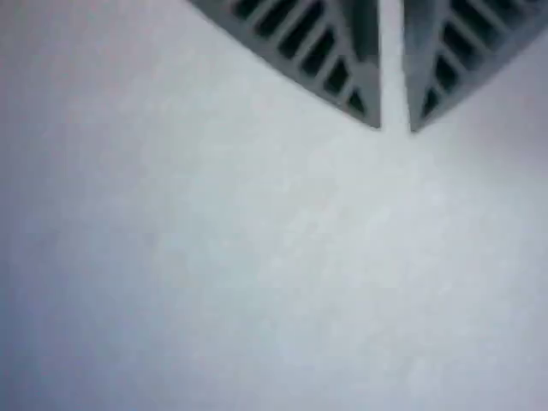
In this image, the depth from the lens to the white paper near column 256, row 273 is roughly 0.176 m.
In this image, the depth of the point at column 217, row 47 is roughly 0.224 m.
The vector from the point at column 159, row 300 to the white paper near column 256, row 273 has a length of 0.044 m.
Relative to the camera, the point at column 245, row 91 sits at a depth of 0.213 m.
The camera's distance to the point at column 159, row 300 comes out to 0.172 m.
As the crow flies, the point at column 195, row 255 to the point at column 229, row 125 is 0.072 m.
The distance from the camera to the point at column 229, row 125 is 0.205 m.
